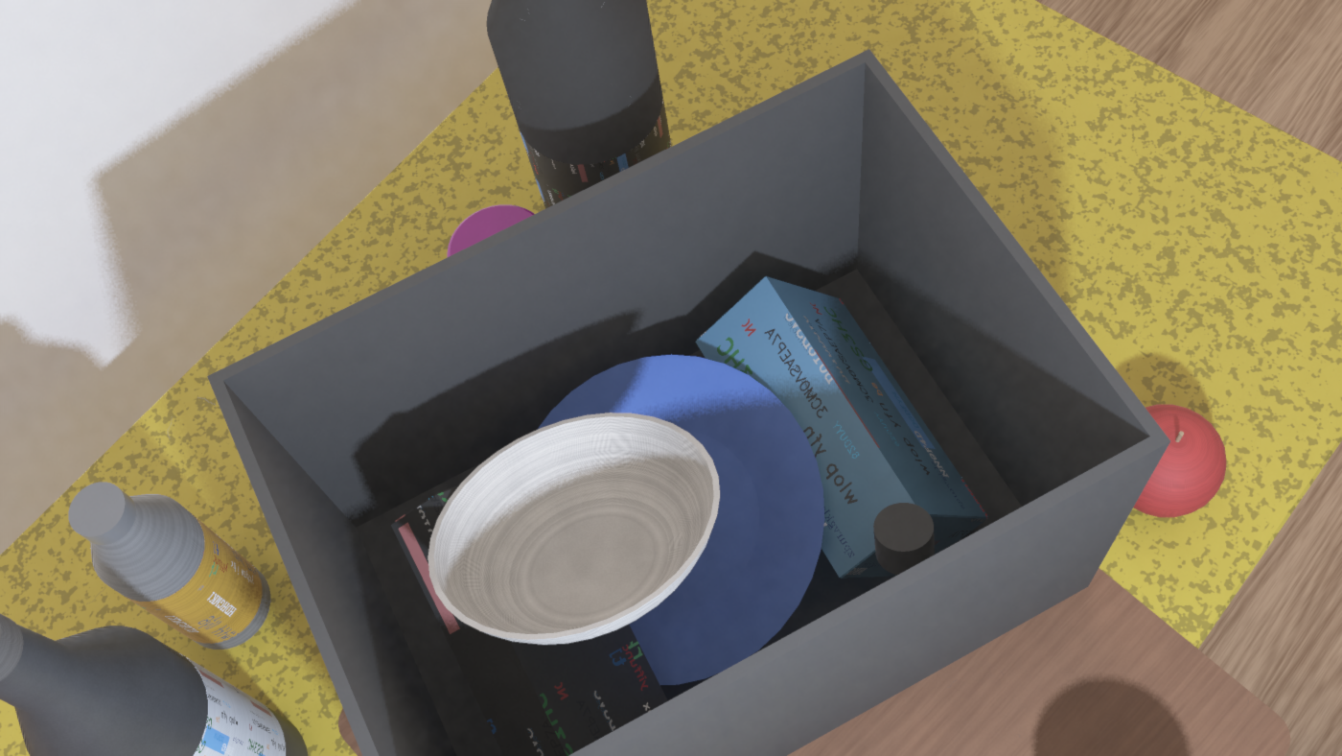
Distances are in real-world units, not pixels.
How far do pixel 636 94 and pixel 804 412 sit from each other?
0.20 metres

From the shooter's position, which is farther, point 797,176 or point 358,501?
point 358,501

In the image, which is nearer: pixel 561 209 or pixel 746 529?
pixel 561 209

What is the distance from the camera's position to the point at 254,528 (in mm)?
894

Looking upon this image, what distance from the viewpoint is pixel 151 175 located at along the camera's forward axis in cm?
96.6

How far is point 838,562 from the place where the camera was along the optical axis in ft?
2.50

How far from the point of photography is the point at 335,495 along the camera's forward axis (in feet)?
2.75

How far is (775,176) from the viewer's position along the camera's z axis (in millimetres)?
782

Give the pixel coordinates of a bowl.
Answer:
[575,529]

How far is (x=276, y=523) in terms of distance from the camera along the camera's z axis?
65.2 centimetres

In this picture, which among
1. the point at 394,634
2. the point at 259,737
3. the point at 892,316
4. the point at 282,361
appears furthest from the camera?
the point at 892,316

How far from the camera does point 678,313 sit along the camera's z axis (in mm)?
858

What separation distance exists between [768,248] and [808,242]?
3.3 centimetres

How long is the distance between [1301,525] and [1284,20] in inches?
31.26

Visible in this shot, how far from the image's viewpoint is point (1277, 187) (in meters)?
0.93

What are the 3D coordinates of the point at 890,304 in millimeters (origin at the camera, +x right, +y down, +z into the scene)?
(141, -47, 897)

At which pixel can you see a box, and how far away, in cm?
[844, 418], 76.9 cm

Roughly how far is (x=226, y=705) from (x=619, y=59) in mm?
392

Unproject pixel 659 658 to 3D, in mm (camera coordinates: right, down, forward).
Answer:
(-6, 157, 778)
